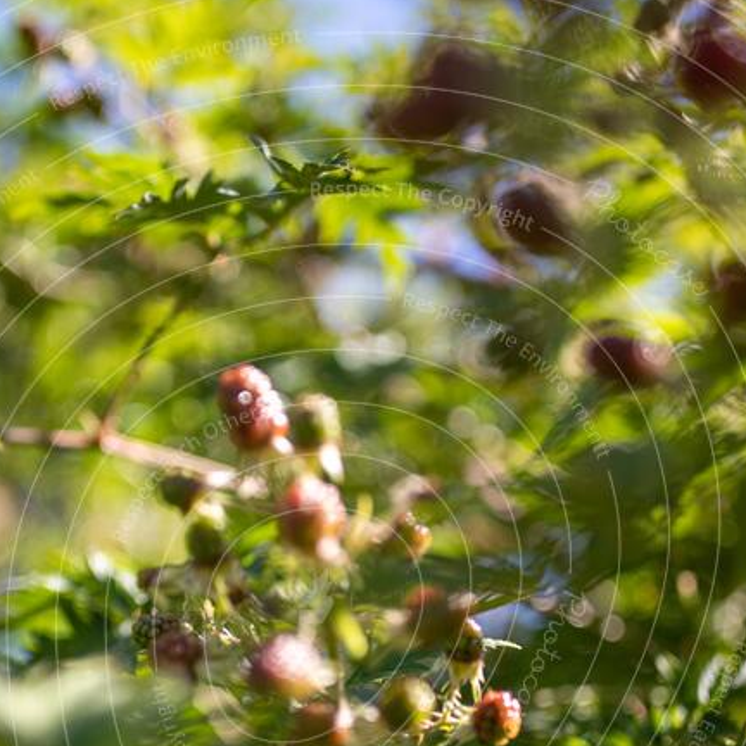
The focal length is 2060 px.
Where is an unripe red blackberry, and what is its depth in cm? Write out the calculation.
Position in the image: (441, 97)
Opposite edges: (382, 135), (489, 63)
Apparent span = sqrt((489 - 382)^2 + (135 - 63)^2) = 129 px
True span ≈ 2.1 cm
Distance from the camera = focal length * true span / apparent span = 2060 * 2.1 / 129 = 33.5 cm
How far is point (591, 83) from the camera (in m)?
0.32
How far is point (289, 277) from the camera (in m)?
0.39
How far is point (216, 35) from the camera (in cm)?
38.6
